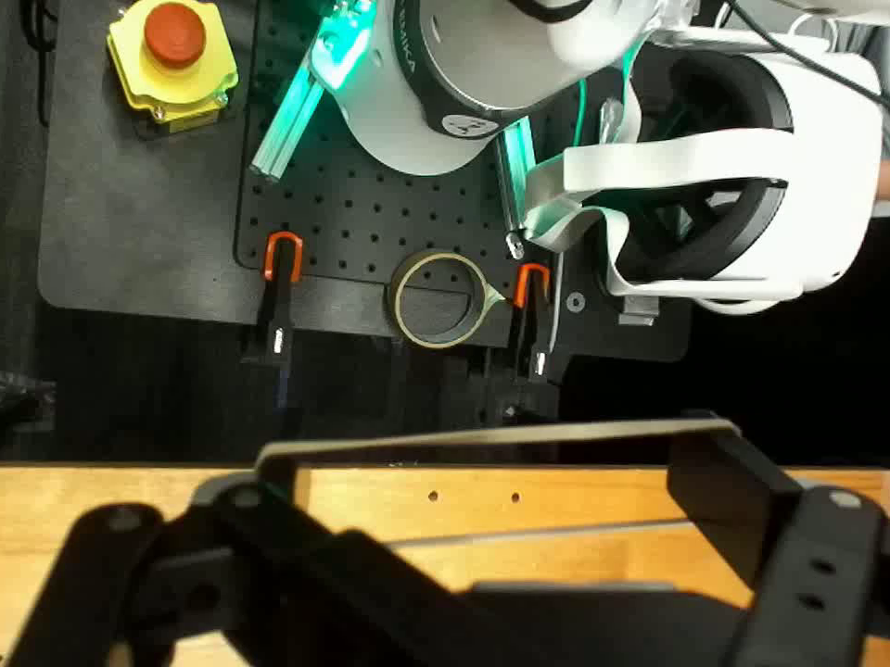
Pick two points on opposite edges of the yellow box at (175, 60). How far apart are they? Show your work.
True size ≈ 8.1 cm
Edge pixels: (119, 79), (229, 43)
Size in the image = sqrt((229 - 119)^2 + (79 - 43)^2) = 116 px
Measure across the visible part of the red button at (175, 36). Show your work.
True size ≈ 4.1 cm
Edge pixels: (144, 36), (206, 36)
Size in the image = 206 - 144 = 62 px
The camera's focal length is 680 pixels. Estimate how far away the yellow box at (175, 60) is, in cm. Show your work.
Depth = focal length * true size / size in the image = 680 * 8.1 / 116 = 47.5 cm
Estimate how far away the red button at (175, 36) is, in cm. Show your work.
Depth = focal length * true size / size in the image = 680 * 4.1 / 62 = 45.0 cm
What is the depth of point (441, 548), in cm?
59.7
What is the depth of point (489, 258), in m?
0.599
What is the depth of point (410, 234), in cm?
57.9
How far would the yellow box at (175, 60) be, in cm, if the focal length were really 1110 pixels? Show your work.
Depth = focal length * true size / size in the image = 1110 * 8.1 / 116 = 77.5 cm
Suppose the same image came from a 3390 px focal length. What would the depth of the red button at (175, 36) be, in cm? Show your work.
Depth = focal length * true size / size in the image = 3390 * 4.1 / 62 = 224.2 cm
